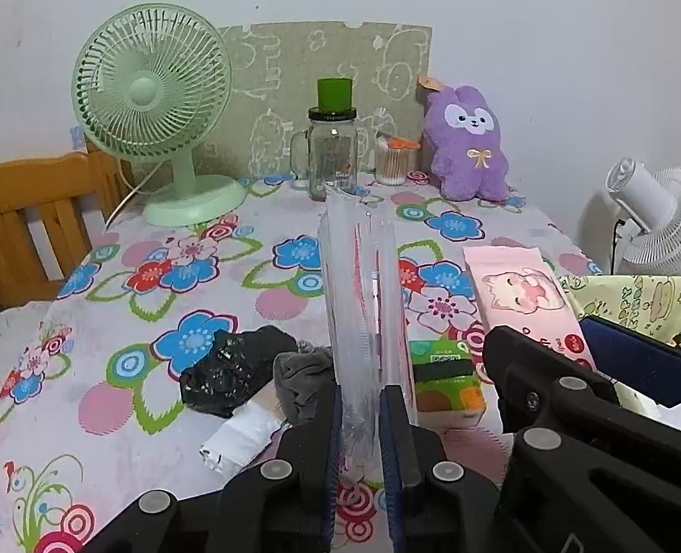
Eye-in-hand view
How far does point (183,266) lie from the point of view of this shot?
45.0 cm.

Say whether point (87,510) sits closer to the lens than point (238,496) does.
No.

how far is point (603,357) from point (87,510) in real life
31.5 cm.

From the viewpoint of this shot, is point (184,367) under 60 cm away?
Yes.

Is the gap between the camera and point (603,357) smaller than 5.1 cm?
No.

